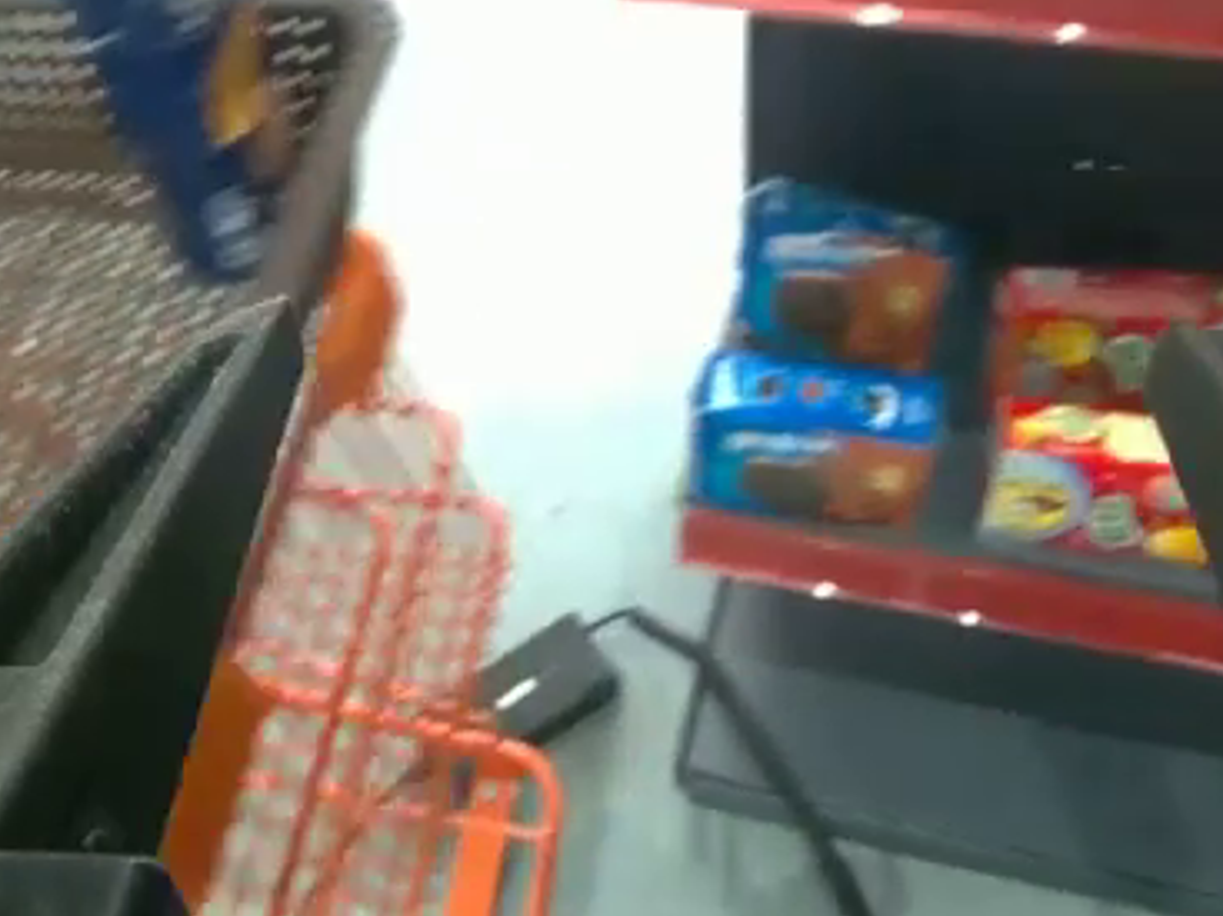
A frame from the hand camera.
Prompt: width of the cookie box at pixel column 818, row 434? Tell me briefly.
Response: Somewhere near 13.4 cm.

